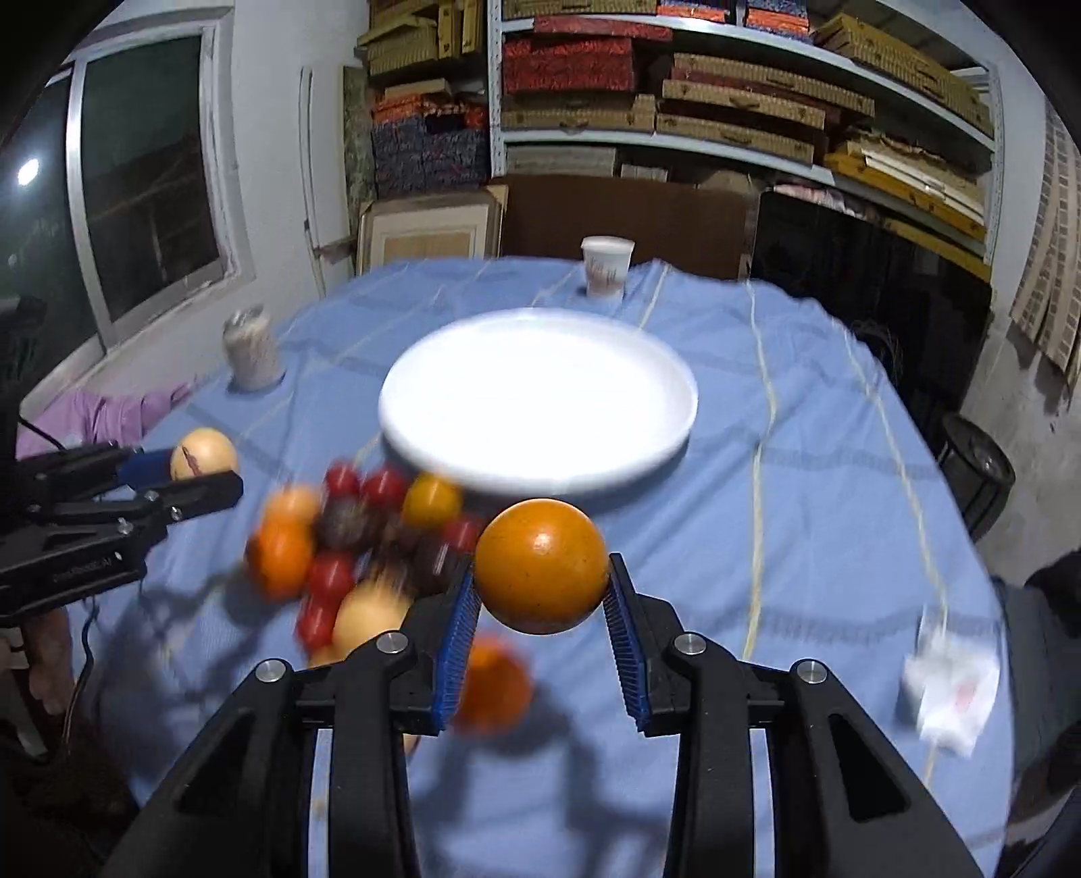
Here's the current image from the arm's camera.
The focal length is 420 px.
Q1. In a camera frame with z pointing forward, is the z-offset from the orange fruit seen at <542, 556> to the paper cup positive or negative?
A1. positive

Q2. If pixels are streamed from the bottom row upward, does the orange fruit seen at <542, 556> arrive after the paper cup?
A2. no

